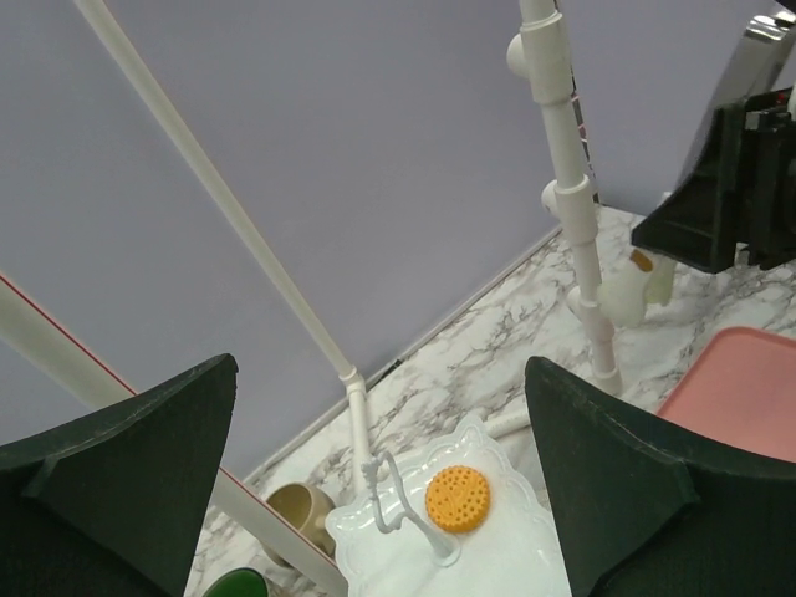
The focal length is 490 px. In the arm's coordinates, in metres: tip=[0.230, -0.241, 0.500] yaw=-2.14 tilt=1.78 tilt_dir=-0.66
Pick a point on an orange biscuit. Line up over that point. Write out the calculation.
Orange biscuit: at (457, 494)
Spot straight below the gripper: below the picture
Gap right in the picture ≈ -0.038 m
Gap up in the picture ≈ 0.089 m
Picture right, in the arm's axes = (cos(yaw), sin(yaw)) = (cos(-2.14), sin(-2.14)) = (-0.539, -0.842)
Picture up, in the arm's axes = (-sin(yaw), cos(yaw)) = (0.842, -0.539)
Move = gap right × picture right + gap up × picture up = -0.038 × (-0.539, -0.842) + 0.089 × (0.842, -0.539) = (0.095, -0.016) m
Goal = tip + move = (0.230, -0.241) + (0.095, -0.016) = (0.325, -0.257) m
Length of the move = √(0.095² + (-0.016)²) = 0.096 m
Lined up before moving (within 0.02 m)? 0.096 ≥ 0.02, so no
